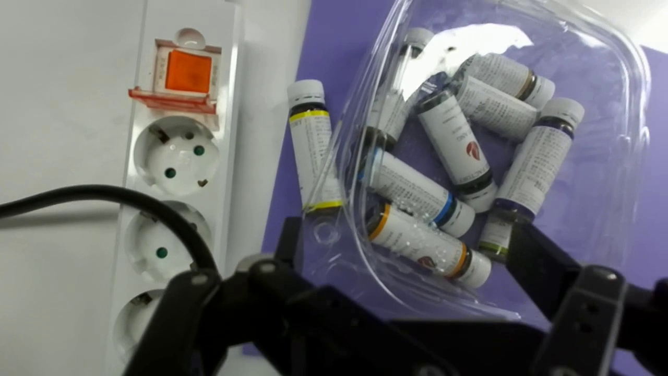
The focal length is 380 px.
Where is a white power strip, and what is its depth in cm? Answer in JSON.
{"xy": [181, 141], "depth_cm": 20.7}
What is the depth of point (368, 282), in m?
0.24
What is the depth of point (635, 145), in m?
0.28
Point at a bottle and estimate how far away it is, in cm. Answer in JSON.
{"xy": [544, 149], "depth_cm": 21.8}
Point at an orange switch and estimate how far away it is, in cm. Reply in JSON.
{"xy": [189, 67], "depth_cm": 19.9}
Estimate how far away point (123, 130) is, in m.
0.22
